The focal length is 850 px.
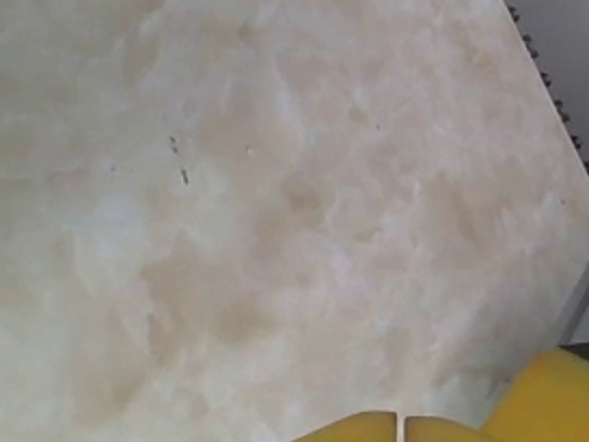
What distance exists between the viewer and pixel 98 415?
31.4cm

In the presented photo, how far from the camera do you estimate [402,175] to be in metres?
0.461

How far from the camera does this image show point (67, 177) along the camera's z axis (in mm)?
324

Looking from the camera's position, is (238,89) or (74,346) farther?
(238,89)

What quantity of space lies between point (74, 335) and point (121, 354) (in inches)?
0.78

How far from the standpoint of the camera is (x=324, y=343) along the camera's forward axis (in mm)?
395

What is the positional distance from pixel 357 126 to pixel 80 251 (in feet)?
0.572

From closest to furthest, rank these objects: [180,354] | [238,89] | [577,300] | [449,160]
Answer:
[180,354] → [238,89] → [449,160] → [577,300]

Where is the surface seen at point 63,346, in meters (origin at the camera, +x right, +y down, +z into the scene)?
(-0.079, 0.043, 0.310)

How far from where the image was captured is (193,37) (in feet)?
1.243

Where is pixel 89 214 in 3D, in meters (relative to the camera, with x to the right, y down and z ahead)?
(-0.075, -0.003, 0.327)

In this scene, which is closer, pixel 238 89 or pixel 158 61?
pixel 158 61

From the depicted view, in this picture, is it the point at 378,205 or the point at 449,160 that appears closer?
the point at 378,205

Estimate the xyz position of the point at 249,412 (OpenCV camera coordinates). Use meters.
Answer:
(-0.018, 0.078, 0.359)

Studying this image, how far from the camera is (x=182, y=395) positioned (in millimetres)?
338

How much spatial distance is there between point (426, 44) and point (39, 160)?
266 millimetres

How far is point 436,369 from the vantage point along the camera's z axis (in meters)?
0.447

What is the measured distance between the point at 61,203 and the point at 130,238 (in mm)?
30

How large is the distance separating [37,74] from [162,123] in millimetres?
55

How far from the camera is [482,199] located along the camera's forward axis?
509mm

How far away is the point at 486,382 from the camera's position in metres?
0.474

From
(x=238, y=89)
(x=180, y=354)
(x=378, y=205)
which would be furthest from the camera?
(x=378, y=205)

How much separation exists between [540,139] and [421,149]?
0.139 metres
